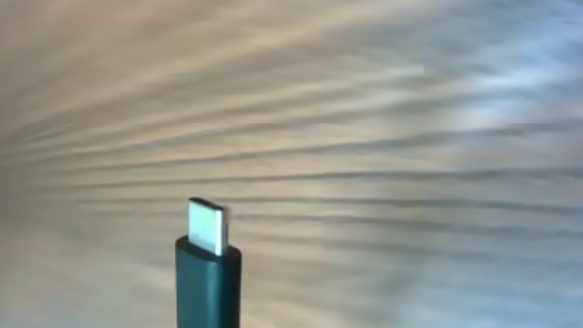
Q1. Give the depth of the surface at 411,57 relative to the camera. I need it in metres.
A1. 0.126

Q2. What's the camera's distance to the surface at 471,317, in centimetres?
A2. 13.6

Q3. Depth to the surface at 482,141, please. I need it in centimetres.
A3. 12.3

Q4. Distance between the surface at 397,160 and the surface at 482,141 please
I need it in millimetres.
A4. 20

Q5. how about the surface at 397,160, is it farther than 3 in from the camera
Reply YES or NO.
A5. YES

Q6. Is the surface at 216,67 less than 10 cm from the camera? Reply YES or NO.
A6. NO

